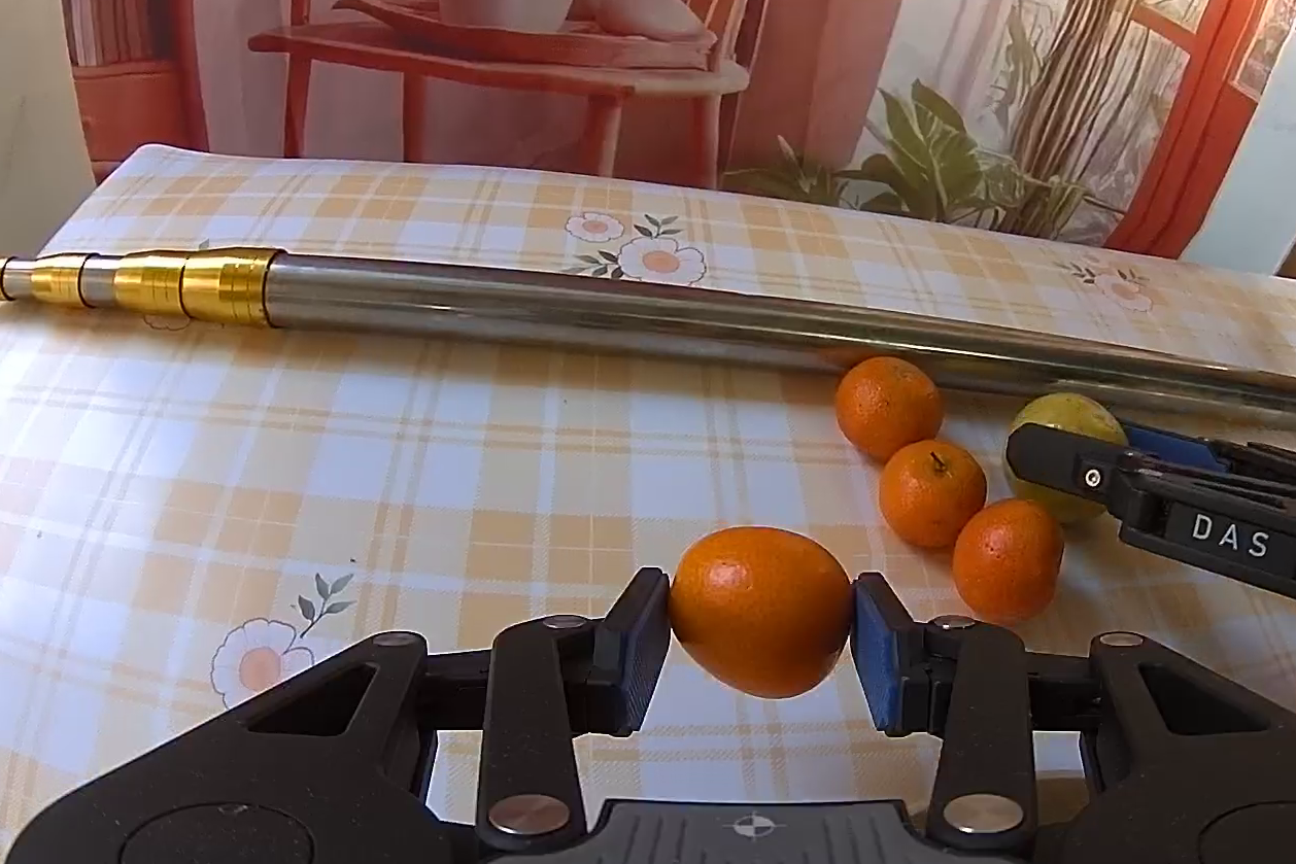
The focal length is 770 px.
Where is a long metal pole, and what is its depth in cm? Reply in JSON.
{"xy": [257, 286], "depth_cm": 23.5}
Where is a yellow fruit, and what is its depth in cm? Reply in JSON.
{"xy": [1069, 412], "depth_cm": 25.2}
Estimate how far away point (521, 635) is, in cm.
9.6
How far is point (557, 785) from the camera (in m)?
0.064
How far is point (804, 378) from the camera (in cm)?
29.3
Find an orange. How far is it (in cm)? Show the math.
Location: (760, 608)
Edges: (723, 680), (797, 533)
Size in the image = √((797 − 723)² + (680 − 533)²) = 165 px
Actual size ≈ 3.0 cm
Distance from the camera = focal length × actual size / size in the image = 770 × 3.0 / 165 = 14.0 cm
